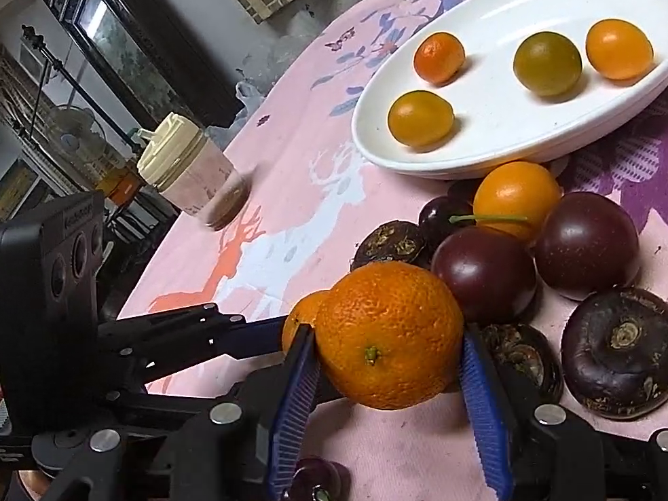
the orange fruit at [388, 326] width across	41 mm
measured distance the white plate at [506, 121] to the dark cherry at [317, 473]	211 mm
